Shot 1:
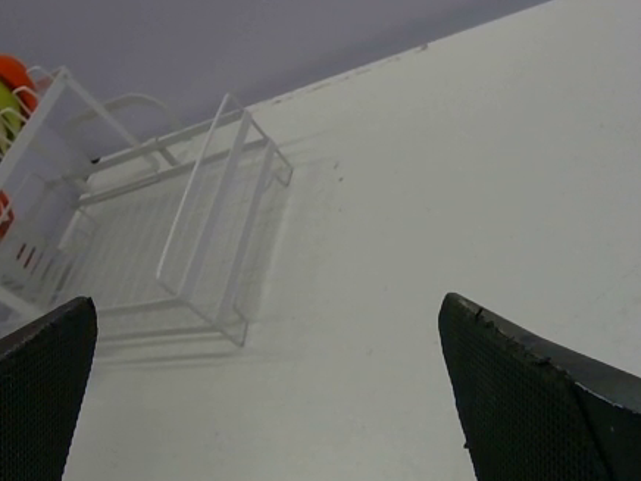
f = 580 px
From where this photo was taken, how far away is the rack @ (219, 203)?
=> Looks like 599 mm.
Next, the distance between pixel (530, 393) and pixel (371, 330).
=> Straight line: 439 mm.
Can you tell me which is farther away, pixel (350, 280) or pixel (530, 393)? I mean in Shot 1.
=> Pixel (350, 280), by depth.
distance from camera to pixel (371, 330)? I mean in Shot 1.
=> About 537 mm from the camera.
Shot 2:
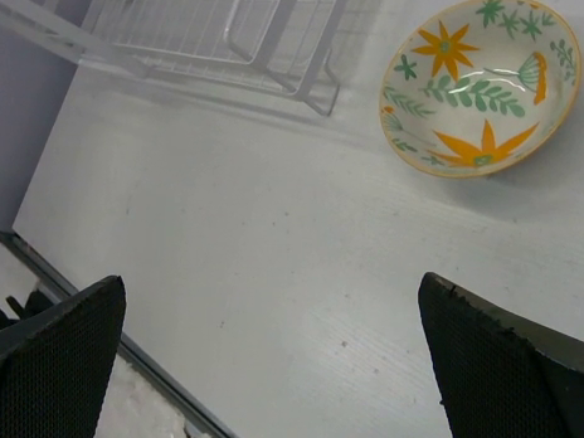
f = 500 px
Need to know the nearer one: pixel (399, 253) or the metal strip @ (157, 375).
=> Pixel (399, 253) sits closer.
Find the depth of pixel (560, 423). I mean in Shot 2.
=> It's about 77 mm away.
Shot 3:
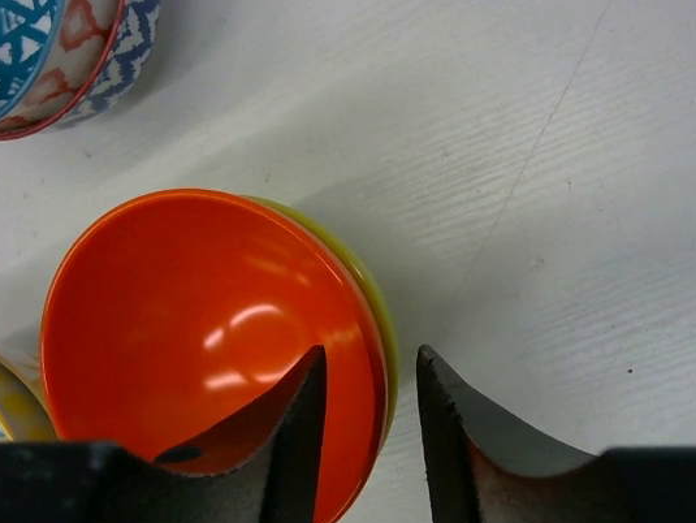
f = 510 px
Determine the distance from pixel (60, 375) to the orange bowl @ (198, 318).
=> I'd say 48 mm.
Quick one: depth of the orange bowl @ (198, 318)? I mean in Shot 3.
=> It's roughly 192 mm from the lens.
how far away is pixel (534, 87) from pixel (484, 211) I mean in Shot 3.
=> Just about 48 mm.
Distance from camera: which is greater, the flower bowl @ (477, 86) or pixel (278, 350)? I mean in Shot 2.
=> Pixel (278, 350) is more distant.
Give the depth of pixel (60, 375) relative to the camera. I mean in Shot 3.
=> Somewhere near 167 mm.
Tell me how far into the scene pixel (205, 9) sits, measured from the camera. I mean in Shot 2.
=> Close to 570 mm.
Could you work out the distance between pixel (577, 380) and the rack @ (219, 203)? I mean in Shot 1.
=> roughly 530 mm
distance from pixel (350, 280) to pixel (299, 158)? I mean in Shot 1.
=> approx 226 mm
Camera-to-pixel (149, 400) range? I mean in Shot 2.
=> It's about 468 mm away.
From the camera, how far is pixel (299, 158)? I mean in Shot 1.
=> It's about 747 mm away.
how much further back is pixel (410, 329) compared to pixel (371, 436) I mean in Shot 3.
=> Pixel (410, 329) sits 68 mm further back.
